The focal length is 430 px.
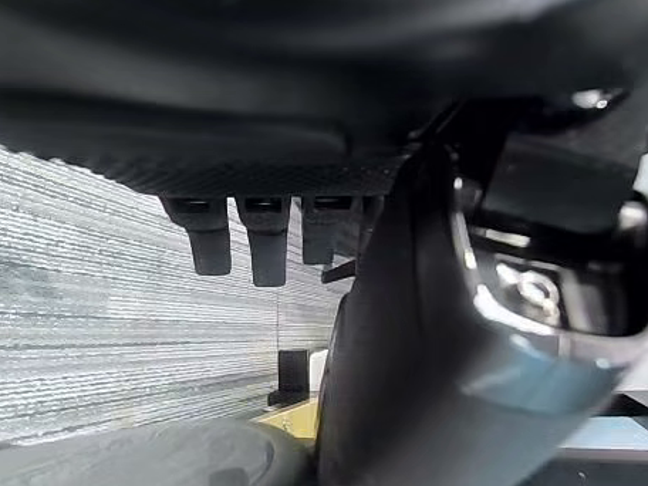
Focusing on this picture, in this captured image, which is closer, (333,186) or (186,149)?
(186,149)

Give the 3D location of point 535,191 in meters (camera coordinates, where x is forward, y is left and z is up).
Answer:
(0.064, -0.031, 0.008)

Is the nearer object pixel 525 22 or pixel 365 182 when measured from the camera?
pixel 525 22

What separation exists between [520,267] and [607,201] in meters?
0.016

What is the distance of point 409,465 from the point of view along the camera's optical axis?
0.081 meters

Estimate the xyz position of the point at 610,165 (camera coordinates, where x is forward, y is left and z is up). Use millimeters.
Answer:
(62, -41, 11)

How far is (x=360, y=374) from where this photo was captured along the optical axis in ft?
0.278

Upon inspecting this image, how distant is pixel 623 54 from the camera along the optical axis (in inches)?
2.05

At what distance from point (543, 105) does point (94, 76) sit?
5.9 cm

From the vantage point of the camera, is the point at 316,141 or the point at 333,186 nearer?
the point at 316,141

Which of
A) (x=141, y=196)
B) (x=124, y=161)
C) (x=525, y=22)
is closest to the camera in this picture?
(x=525, y=22)

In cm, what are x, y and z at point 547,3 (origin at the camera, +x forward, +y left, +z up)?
(4.7, -2.4, 2.6)

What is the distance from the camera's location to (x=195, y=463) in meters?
0.118

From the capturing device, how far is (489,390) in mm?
63

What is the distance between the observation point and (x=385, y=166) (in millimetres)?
78

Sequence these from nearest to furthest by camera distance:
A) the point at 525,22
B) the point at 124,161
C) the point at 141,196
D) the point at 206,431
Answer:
the point at 525,22, the point at 124,161, the point at 206,431, the point at 141,196

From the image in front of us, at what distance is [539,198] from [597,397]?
32mm

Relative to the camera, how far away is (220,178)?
82 mm

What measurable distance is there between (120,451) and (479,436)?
12.6 cm

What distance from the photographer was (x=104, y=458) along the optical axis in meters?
0.142

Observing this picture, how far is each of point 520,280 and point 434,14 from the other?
0.127ft

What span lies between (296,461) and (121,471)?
0.052 meters

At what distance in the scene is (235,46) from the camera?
0.050 m
